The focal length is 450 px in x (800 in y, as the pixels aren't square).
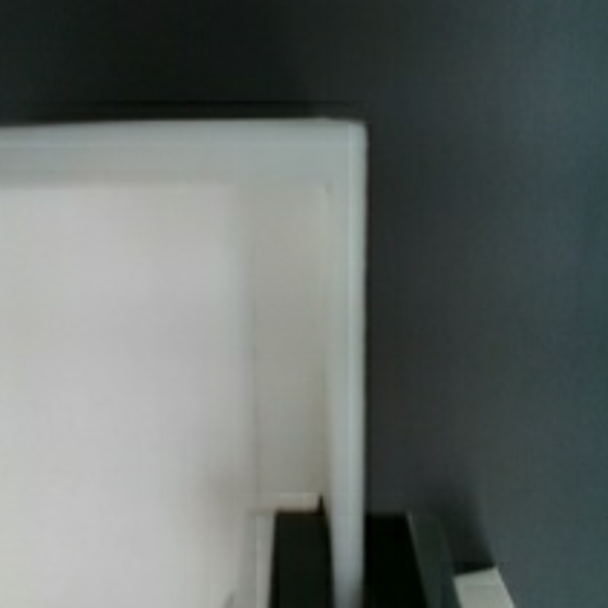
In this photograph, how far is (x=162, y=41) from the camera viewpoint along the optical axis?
0.17 m

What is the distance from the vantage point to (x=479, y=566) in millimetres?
201

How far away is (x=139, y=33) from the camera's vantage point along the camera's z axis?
171mm

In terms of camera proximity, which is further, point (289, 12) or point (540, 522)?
point (540, 522)

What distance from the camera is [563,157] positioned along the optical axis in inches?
7.11

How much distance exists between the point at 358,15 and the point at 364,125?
0.075 ft

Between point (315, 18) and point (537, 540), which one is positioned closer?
point (315, 18)

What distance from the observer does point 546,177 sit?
0.596 feet

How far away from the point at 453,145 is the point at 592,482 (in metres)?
0.10

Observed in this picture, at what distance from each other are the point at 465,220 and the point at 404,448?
5.9cm

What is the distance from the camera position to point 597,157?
18.1 cm

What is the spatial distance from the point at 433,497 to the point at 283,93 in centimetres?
11.5

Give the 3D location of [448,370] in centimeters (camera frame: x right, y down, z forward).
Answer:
(6.0, 1.6, 19.0)

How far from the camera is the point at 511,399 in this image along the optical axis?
193 mm

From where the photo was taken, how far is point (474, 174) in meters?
0.18

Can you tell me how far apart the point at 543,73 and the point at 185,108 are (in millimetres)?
138

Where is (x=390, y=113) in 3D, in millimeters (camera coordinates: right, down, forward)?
(34, -42, 177)

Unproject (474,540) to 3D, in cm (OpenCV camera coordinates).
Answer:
(7.5, 5.8, 20.0)

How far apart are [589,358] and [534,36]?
3.11 inches

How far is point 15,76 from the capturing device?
0.17m
